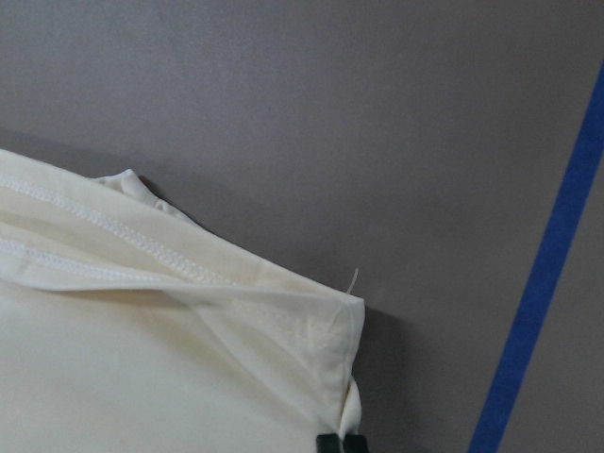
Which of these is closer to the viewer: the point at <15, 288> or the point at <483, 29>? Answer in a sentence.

In the comparison between the point at <15, 288> and the point at <483, 29>, the closer to the camera is the point at <483, 29>.

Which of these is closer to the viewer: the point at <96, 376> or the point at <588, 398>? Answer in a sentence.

In the comparison between the point at <96, 376> and the point at <588, 398>, the closer to the camera is the point at <588, 398>.

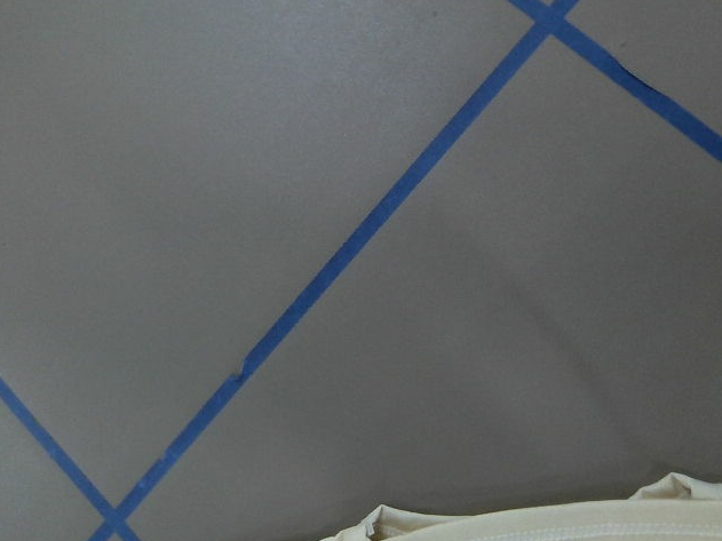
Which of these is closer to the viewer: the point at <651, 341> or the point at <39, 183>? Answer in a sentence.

In the comparison between the point at <651, 341> and the point at <39, 183>, the closer to the camera is the point at <651, 341>.

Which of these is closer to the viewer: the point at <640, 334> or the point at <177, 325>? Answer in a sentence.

In the comparison between the point at <640, 334> and the point at <177, 325>, the closer to the camera is the point at <640, 334>.

